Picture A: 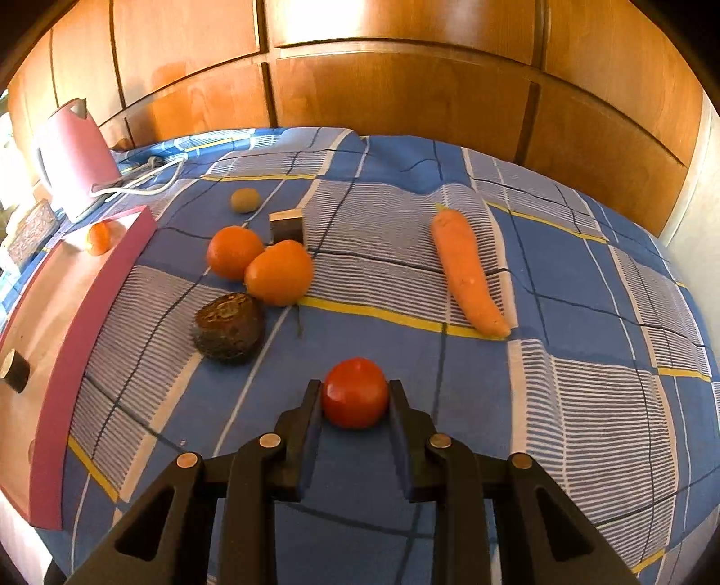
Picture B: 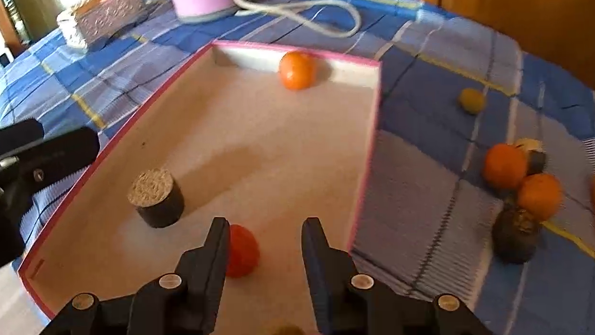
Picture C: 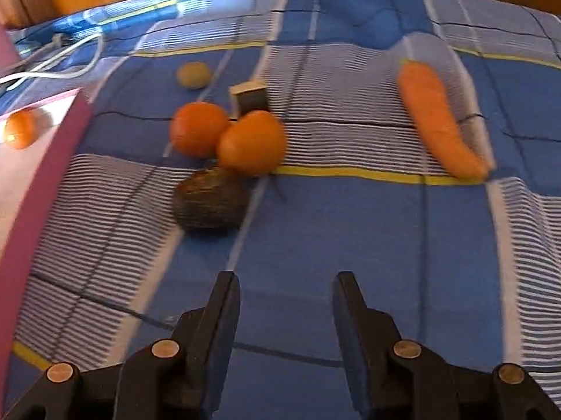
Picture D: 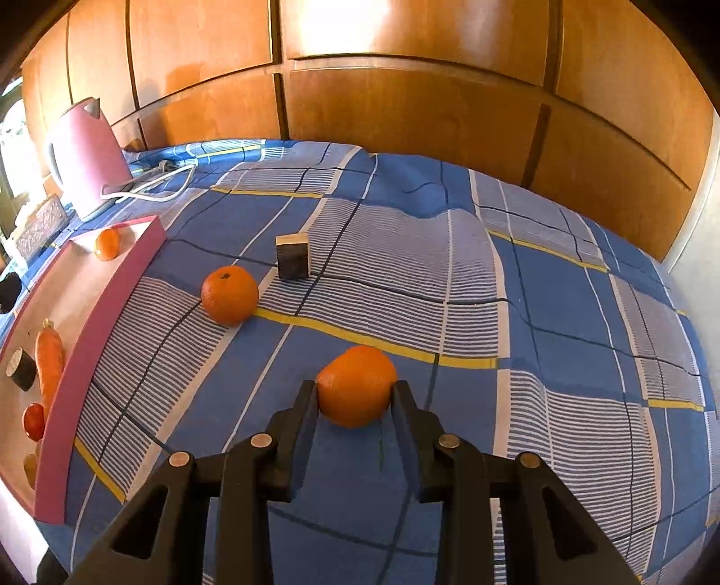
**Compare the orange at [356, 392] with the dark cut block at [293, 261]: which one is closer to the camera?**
The orange

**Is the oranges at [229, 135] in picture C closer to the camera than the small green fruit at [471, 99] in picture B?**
Yes

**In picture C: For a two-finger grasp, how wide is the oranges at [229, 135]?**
3.7 centimeters

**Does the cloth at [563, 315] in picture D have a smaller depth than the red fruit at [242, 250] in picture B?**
No

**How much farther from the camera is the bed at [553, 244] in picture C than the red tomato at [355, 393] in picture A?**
4.1 centimeters

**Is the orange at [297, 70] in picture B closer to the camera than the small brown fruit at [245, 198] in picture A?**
No

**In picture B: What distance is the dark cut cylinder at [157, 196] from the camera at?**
17.9 centimeters

